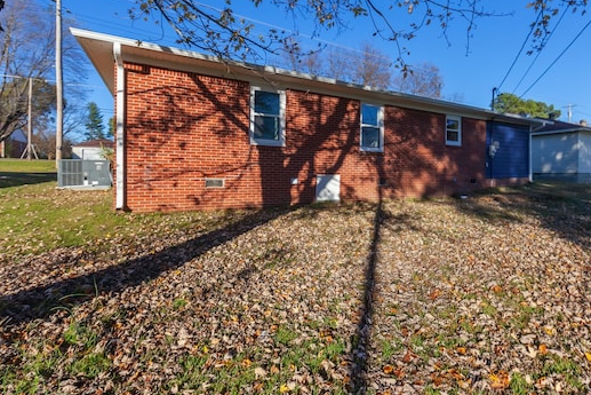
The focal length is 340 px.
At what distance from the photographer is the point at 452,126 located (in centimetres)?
1204

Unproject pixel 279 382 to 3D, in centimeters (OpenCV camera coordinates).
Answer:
(-11, 141, 261)

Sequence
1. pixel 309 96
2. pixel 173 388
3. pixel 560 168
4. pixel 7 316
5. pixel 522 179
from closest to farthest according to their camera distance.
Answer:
pixel 173 388 → pixel 7 316 → pixel 309 96 → pixel 522 179 → pixel 560 168

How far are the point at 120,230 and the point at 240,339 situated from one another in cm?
422

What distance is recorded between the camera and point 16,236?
6.03 metres

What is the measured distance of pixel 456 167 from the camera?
475 inches

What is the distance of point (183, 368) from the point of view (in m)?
2.80

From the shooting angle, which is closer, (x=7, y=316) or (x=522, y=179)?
(x=7, y=316)

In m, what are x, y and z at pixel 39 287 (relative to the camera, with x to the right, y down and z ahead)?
(-2.90, 1.02, 4.07)

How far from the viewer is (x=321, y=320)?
3.51 metres

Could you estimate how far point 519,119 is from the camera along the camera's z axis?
1354cm

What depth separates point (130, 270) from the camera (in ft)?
15.2

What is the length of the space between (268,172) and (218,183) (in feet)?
4.21

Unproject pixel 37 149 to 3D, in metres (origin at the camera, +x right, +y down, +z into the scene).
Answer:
(-35.14, -6.66, 48.70)

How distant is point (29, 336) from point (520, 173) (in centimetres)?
1695

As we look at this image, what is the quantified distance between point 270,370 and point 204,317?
1.09m

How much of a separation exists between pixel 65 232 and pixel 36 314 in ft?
10.3

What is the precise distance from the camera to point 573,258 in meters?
4.98

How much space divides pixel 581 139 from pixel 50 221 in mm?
25074

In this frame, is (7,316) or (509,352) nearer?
(509,352)

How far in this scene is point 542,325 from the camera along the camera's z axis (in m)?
3.24

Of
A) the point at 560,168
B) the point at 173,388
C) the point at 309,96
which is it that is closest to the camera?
the point at 173,388

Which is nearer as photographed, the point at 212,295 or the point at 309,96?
the point at 212,295
